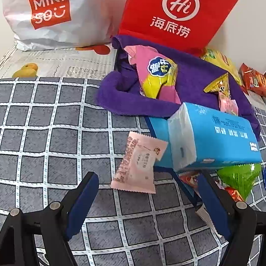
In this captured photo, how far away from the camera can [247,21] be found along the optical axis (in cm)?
32.0

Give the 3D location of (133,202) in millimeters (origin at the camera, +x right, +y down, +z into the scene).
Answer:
(-1, 83, 173)

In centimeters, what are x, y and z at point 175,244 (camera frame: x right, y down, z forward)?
(4.7, 13.8, 14.9)

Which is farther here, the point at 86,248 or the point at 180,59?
the point at 180,59

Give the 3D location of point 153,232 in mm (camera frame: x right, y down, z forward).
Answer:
(22, 117, 155)

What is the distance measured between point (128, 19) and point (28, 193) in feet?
1.215

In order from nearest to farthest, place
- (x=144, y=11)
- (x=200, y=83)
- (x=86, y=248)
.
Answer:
(x=86, y=248), (x=144, y=11), (x=200, y=83)

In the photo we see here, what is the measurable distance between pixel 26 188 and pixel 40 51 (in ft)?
0.966

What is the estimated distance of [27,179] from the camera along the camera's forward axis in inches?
5.93

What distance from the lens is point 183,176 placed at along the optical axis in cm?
20.5

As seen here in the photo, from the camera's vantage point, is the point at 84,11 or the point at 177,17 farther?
the point at 177,17

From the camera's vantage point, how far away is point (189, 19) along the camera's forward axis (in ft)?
0.879

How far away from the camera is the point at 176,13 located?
0.260m

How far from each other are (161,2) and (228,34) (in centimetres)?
31.6

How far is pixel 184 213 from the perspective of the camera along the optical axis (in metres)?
0.177

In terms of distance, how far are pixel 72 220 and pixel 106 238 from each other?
0.340ft

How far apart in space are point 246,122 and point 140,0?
1.071 feet

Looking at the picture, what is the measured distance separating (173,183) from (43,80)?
0.840 ft

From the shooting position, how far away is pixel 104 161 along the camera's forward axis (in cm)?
19.1

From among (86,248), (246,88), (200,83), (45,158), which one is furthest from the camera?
(246,88)

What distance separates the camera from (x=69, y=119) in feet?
0.665

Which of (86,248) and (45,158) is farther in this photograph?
(45,158)

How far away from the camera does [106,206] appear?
16.3 centimetres
